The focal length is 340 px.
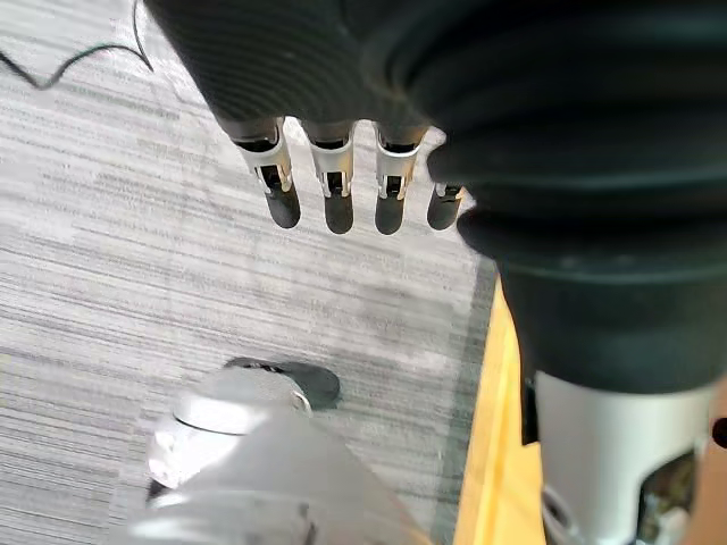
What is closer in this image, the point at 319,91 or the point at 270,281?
the point at 319,91

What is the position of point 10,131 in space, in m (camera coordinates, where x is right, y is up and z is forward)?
(-0.591, 0.249, 0.548)

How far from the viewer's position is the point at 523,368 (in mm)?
73

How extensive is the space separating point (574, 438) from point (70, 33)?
0.898 metres

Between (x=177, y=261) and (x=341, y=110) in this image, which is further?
(x=177, y=261)

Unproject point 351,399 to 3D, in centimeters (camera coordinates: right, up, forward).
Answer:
(-3.6, -19.1, 56.9)

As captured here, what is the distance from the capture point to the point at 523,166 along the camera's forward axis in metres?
0.050

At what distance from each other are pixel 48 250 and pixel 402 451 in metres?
0.646

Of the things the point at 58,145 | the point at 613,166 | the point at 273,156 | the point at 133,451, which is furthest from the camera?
the point at 58,145

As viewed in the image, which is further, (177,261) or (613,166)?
(177,261)

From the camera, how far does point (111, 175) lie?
56.3 cm

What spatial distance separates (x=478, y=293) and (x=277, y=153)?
0.547 meters

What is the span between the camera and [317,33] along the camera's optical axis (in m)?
0.064

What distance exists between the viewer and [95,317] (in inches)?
20.75

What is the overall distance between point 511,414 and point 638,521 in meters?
0.374

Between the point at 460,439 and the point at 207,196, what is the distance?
59.7 centimetres

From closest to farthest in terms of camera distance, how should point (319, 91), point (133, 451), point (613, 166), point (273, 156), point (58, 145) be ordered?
point (613, 166), point (319, 91), point (273, 156), point (133, 451), point (58, 145)

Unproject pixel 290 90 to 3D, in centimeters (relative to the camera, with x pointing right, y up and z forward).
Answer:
(-2.0, 4.7, 8.3)

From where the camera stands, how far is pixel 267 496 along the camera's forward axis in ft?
0.485

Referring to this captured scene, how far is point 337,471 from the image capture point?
178mm

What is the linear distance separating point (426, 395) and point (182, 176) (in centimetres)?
55.8

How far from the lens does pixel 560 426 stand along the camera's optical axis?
2.60 inches

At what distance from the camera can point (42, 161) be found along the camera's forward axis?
549mm
